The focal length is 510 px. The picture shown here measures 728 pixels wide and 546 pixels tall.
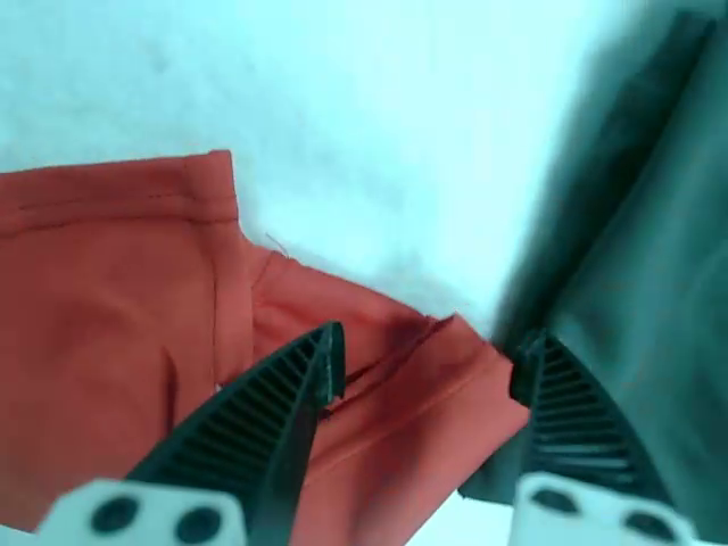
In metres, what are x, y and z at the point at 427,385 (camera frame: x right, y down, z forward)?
(0.016, 0.034, 0.157)

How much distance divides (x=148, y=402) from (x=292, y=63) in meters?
0.118

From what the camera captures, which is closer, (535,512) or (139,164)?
(535,512)

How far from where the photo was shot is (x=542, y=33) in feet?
0.491

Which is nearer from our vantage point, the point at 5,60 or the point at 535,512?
the point at 535,512

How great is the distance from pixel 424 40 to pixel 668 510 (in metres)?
0.131

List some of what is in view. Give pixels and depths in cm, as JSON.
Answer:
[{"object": "red shirt", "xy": [114, 319], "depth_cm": 16.5}, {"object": "dark shirt", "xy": [648, 229], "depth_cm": 14.8}]

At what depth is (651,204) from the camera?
5.79 inches

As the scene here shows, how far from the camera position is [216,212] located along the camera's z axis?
0.158m

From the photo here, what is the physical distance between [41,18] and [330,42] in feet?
0.278

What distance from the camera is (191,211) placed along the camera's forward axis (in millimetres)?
160

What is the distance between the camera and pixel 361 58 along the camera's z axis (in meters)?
0.152

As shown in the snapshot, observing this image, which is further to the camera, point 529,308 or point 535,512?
point 529,308

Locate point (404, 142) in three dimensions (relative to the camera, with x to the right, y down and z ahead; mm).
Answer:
(9, -41, 159)

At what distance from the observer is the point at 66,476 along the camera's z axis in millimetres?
169

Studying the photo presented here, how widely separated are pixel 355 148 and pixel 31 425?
13.7cm

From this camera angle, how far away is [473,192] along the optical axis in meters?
0.164

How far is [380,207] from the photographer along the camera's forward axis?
0.165 meters
